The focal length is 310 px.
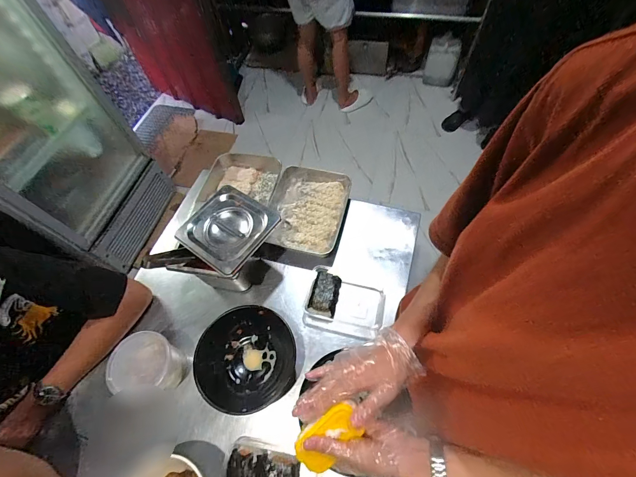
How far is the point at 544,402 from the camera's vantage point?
274mm

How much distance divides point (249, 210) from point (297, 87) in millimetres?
2037

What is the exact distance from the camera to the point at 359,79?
229.7 centimetres

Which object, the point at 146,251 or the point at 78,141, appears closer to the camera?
the point at 78,141

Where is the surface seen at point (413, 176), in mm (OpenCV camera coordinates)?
(628, -412, 2063)

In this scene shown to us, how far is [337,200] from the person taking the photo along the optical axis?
825 mm

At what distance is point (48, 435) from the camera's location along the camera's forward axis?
0.61m

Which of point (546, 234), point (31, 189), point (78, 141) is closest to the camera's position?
point (546, 234)

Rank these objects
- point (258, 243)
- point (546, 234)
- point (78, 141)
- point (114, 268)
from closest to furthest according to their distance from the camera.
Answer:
point (546, 234)
point (258, 243)
point (78, 141)
point (114, 268)

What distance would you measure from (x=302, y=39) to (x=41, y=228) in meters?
1.97

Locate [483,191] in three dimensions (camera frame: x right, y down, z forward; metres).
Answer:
(0.199, -0.057, 0.376)

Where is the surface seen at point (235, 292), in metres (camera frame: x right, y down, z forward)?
(-0.196, 0.128, 0.739)

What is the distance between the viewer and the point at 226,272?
593mm

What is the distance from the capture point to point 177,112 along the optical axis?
2210mm

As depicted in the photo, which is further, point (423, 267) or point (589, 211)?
point (423, 267)

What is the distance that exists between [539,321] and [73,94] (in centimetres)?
167.1

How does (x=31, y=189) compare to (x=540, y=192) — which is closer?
(x=540, y=192)

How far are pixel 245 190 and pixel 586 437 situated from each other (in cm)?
81.2

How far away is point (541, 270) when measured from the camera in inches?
10.08

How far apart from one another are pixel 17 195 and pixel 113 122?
53.3 cm

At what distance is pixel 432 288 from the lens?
1.557ft

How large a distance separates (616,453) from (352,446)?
11.23 inches

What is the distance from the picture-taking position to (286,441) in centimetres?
58.9
